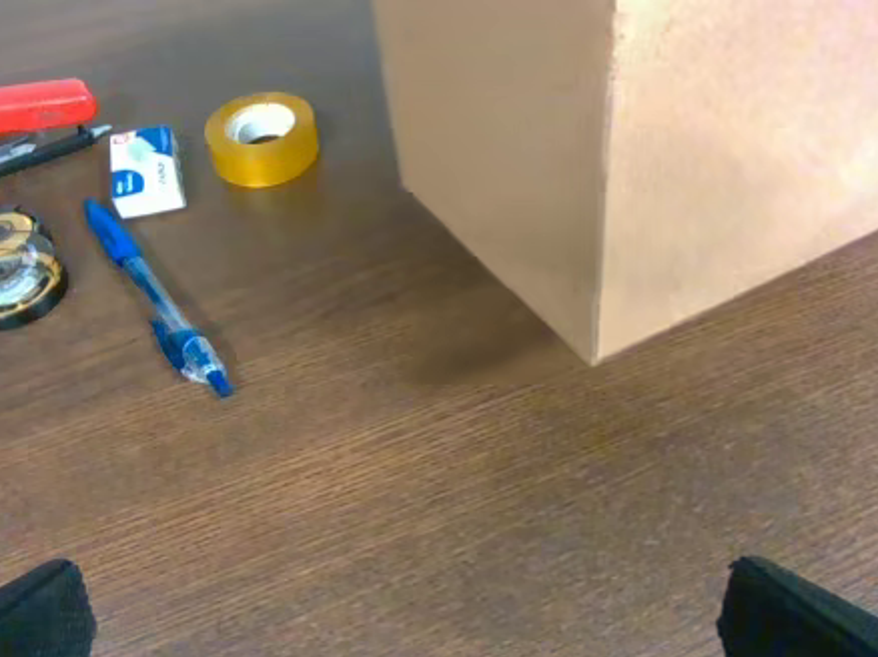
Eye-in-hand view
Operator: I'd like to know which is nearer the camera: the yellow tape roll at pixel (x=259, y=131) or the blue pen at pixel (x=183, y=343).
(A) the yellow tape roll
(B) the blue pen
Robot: B
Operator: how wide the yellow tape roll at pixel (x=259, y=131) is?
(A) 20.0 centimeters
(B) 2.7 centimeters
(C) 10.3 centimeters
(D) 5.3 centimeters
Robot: D
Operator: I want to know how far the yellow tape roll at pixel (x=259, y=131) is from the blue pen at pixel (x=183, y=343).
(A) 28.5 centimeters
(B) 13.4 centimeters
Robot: B
